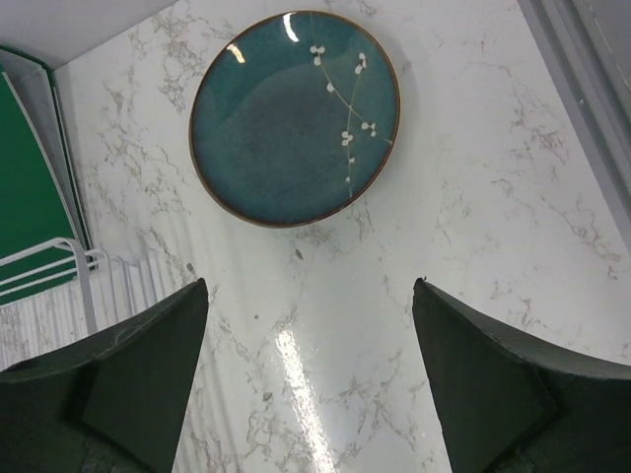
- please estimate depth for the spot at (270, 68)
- 40 centimeters
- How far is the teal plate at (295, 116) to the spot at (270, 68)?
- 6 centimeters
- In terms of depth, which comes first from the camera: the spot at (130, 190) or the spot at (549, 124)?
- the spot at (549, 124)
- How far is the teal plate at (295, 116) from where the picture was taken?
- 39 centimeters
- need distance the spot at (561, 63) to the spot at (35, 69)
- 61 centimeters
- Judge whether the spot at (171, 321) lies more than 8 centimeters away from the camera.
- yep
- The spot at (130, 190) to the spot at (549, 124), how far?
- 45 centimeters
